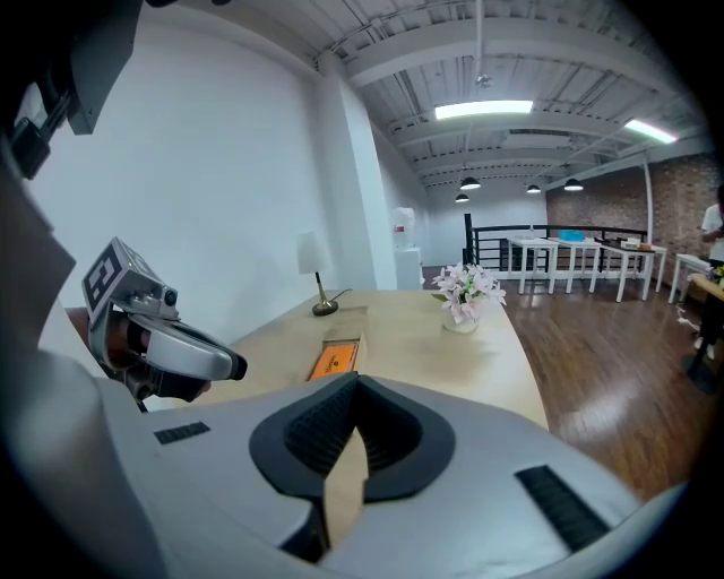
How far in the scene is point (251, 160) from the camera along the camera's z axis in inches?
26.35

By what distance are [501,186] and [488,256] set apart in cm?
286.5

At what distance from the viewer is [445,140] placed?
284.3cm

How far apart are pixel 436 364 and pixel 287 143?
4.487ft

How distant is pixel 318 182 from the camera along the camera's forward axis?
111.8 centimetres

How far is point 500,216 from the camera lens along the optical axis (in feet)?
13.139

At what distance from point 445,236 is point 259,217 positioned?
5.455m

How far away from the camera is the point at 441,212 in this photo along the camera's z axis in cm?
487.1

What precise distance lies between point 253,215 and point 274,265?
0.273 metres

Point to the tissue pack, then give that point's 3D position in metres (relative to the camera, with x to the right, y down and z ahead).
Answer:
(334, 361), at (-0.054, 0.156, 0.342)

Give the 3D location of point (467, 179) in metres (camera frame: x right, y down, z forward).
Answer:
(2.585, -2.596, 3.292)

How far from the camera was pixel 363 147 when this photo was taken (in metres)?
1.203

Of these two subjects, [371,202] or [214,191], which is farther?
[371,202]

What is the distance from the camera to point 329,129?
3.466ft

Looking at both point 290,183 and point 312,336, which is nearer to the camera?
point 312,336

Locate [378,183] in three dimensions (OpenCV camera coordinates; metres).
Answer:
(0.172, -0.964, 1.441)

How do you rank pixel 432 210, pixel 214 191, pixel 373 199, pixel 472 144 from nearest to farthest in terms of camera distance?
pixel 214 191 → pixel 373 199 → pixel 472 144 → pixel 432 210

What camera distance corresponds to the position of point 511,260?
2.417 meters
